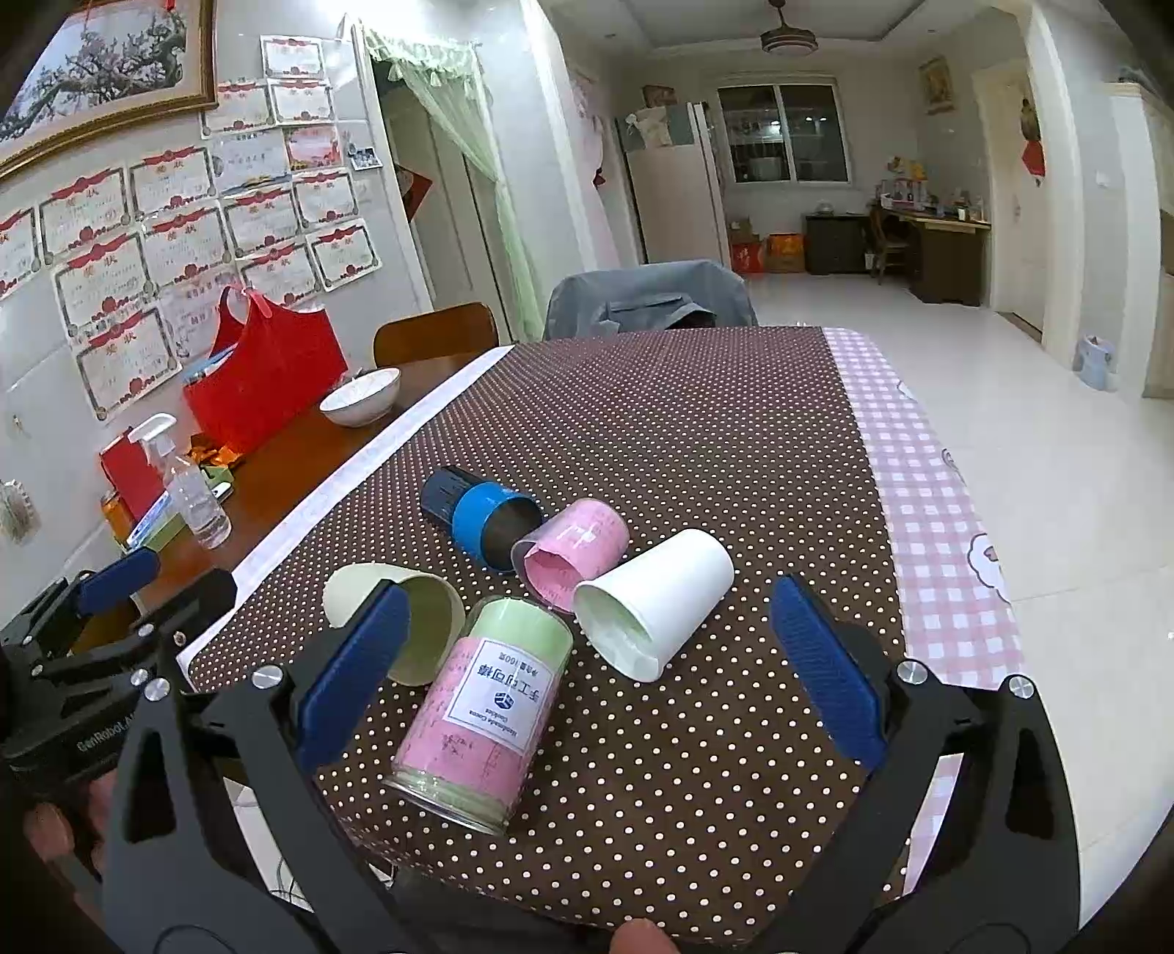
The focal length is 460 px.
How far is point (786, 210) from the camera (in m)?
4.075
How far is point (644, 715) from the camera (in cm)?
23.4
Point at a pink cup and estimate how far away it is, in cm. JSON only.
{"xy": [585, 541], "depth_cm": 30.1}
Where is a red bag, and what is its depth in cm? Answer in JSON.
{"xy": [287, 359], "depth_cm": 88.6}
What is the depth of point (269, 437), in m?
0.849
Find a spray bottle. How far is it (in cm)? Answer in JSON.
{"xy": [205, 514], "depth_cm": 48.5}
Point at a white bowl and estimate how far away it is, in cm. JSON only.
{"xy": [360, 402], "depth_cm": 70.6}
